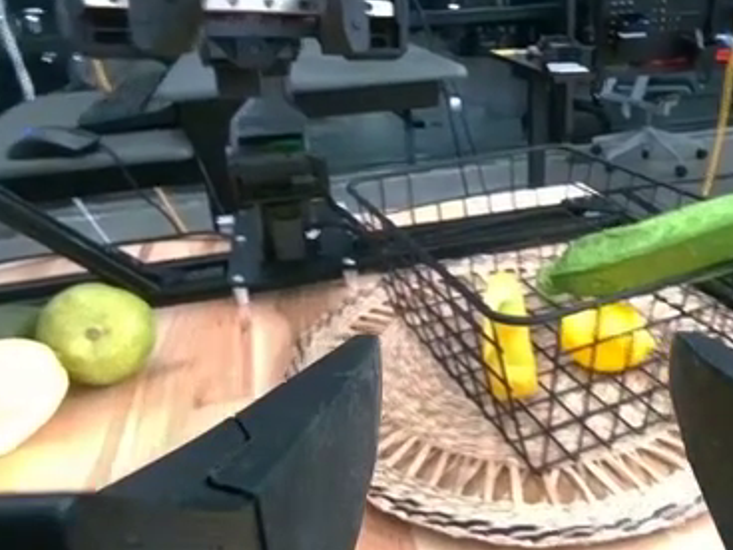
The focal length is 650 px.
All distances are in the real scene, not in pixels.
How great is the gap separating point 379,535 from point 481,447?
0.087m

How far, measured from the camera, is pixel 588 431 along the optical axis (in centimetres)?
40.7

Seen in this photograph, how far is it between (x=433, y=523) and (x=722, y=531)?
0.295 m

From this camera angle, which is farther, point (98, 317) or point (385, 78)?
point (385, 78)

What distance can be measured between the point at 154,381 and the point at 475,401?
256 mm

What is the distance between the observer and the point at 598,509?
0.354 m

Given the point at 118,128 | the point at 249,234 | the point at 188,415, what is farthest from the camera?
the point at 118,128

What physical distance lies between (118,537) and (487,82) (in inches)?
146.48

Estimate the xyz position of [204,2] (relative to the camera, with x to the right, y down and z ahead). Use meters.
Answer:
(-0.086, -0.146, 0.358)

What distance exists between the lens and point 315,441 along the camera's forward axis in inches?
2.93

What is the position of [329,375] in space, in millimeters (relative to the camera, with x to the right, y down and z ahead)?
(-5, 13, 89)

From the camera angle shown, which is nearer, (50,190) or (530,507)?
(530,507)

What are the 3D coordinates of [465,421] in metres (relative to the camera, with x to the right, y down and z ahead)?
(0.068, 0.100, 0.440)

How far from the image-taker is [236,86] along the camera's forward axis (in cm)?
51.0

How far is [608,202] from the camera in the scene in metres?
0.742

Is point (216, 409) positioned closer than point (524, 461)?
No

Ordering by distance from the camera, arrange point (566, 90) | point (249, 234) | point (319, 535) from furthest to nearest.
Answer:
point (566, 90)
point (249, 234)
point (319, 535)

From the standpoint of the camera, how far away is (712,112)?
3.316m

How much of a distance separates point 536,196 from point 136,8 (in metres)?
0.558

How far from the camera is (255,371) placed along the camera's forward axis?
21.25 inches

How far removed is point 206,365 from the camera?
1.821 ft

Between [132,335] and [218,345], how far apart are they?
75 millimetres

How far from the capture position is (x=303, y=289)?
0.655m
